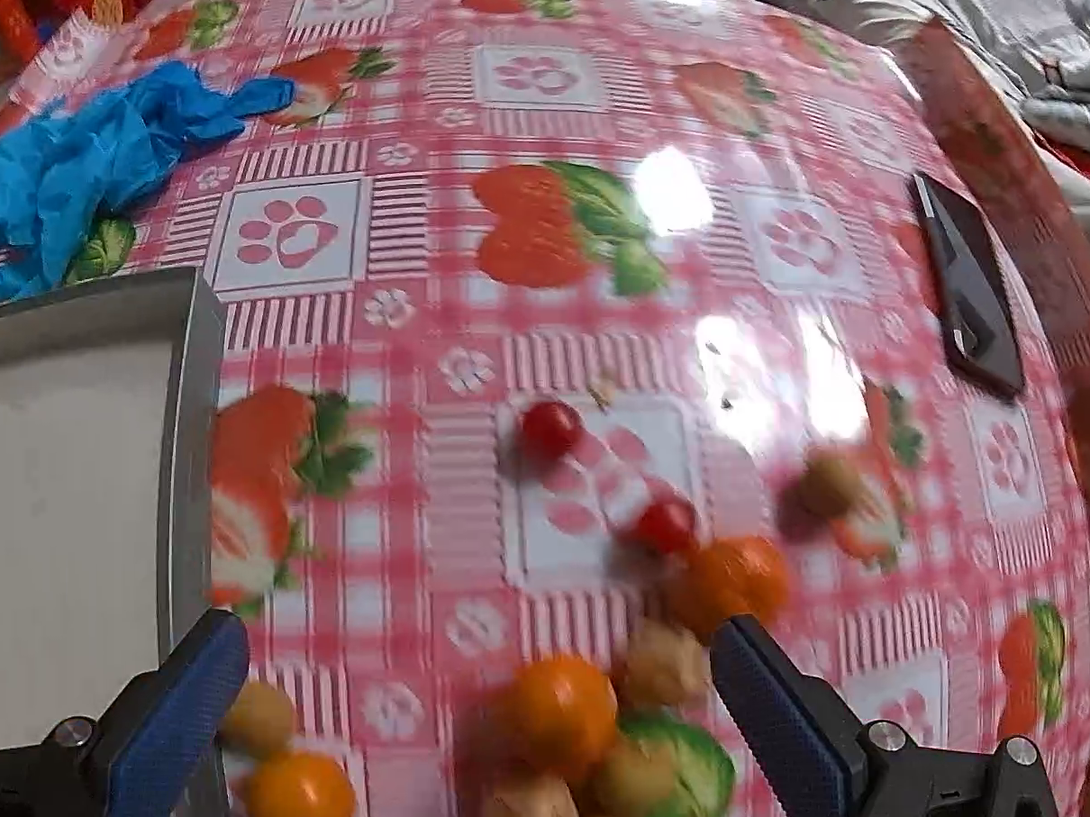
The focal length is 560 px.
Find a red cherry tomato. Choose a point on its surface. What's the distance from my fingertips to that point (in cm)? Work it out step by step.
Where the fingertips would meet: pixel (476, 600), depth ≈ 13.1 cm
Red cherry tomato: pixel (553, 427), depth ≈ 19.5 cm
Forward = object depth − fingertip depth = 19.5 − 13.1 = 6.4 cm
Right of the fingertips ≈ 2.7 cm
Down from the fingertips ≈ -4.5 cm
Straight-line distance = √(forward² + right² + down²) = √(6.4² + 2.7² + (-4.5)²) = 8.3 cm
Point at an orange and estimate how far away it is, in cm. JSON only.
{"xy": [298, 797], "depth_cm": 13.7}
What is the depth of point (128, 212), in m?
0.234
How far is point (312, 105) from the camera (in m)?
0.261
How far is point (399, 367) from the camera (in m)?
0.212
